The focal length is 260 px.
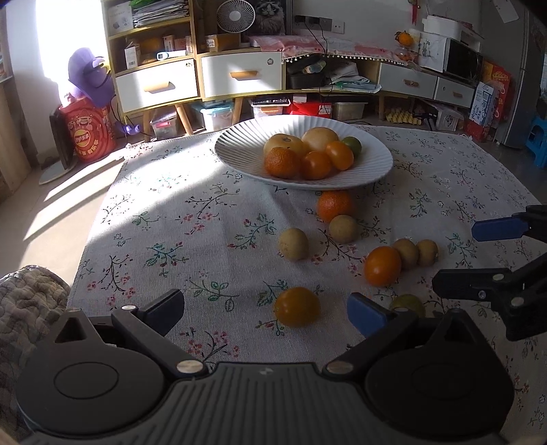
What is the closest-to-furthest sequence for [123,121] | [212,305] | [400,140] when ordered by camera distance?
[212,305] < [400,140] < [123,121]

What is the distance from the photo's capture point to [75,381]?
0.138 feet

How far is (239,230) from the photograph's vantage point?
0.229m

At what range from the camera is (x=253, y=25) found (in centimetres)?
96.3

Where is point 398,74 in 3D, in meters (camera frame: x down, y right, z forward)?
(-0.858, 0.714, 1.035)

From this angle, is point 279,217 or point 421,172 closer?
point 279,217

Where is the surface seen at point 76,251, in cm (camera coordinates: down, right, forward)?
(5.2, -58.8, 63.4)

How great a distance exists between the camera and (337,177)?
0.268m

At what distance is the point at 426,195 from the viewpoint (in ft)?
0.865

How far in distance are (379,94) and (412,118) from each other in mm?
357

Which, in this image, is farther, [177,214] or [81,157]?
[81,157]

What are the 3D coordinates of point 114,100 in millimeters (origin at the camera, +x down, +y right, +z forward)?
(-682, -773, 1001)

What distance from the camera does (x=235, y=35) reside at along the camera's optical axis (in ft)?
2.852

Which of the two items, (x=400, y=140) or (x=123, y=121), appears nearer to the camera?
(x=400, y=140)

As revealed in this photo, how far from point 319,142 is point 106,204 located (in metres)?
0.265

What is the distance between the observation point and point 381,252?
0.182 metres

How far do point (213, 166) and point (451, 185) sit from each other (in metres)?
0.337

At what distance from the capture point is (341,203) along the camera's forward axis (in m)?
0.221

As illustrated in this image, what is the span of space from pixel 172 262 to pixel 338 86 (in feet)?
3.953

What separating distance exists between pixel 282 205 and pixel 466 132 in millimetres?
1947

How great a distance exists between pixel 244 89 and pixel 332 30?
26.85 inches

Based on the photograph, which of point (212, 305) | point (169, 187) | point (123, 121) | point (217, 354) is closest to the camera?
point (217, 354)

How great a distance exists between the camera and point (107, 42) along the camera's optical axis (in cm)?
66.2
